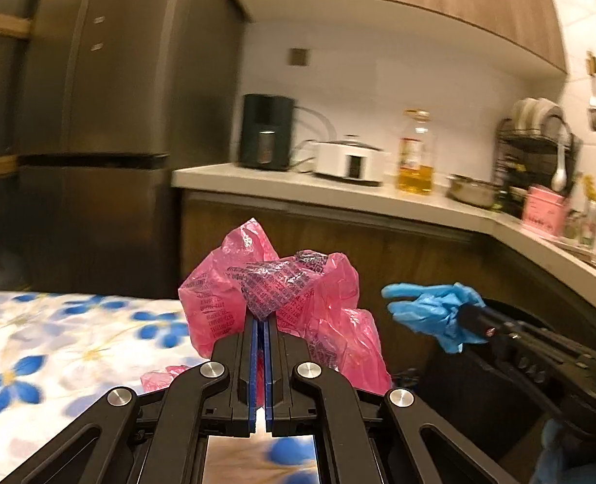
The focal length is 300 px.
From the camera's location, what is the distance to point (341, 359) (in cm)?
11.8

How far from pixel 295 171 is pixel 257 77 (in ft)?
1.680

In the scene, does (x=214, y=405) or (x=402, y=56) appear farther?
(x=402, y=56)

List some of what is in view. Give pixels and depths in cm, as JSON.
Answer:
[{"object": "blue glove", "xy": [430, 310], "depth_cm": 20.2}, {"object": "white cooker", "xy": [350, 160], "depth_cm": 98.8}, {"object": "kitchen counter", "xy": [362, 192], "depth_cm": 80.5}, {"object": "crumpled pink plastic bag", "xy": [216, 289], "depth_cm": 11.8}, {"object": "oil bottle", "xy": [415, 158], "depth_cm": 105.5}, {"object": "grey fridge", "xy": [109, 99], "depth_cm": 63.0}]

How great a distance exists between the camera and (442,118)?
120.4 cm

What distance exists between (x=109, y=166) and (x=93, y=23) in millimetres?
492

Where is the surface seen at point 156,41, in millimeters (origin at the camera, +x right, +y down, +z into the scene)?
(-351, -530, 580)

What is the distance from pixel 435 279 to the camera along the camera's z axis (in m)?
0.847

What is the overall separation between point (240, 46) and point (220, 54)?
261mm

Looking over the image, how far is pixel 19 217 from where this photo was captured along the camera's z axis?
778 millimetres

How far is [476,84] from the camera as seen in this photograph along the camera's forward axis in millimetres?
1126

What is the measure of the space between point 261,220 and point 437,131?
975 millimetres

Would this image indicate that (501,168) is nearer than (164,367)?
No

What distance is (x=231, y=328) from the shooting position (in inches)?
4.61

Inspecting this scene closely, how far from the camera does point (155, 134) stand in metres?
0.668

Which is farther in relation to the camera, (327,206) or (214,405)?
(327,206)

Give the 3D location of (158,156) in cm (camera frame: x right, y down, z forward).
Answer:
(-36.9, -23.3, 71.1)

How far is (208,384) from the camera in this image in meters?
0.071
